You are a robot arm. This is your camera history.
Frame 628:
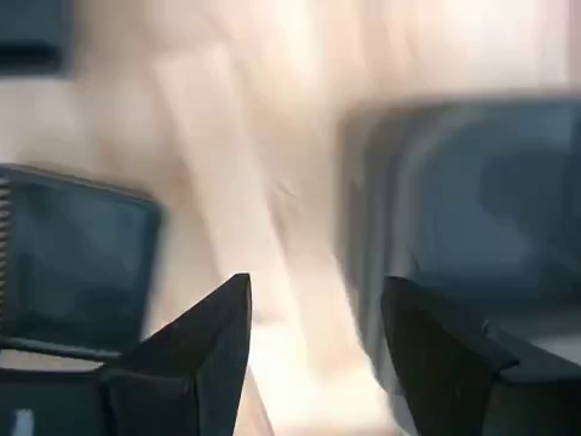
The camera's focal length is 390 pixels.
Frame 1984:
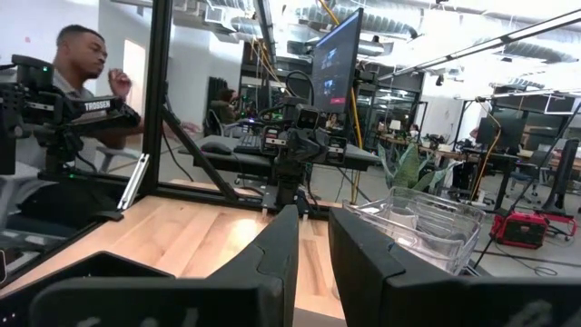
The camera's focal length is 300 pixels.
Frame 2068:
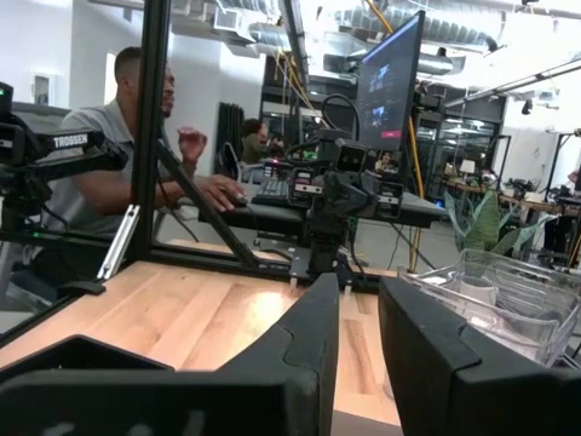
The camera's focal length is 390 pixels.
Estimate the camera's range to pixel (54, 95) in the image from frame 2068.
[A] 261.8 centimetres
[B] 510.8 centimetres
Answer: B
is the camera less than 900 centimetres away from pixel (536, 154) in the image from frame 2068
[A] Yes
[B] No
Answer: A
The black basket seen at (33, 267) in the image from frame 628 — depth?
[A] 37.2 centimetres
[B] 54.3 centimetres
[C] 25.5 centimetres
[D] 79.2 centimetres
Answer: C
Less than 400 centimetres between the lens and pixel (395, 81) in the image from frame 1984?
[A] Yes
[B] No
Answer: B
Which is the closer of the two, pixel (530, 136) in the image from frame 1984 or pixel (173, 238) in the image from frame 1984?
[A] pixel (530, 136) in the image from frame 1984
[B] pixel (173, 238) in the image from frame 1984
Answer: B
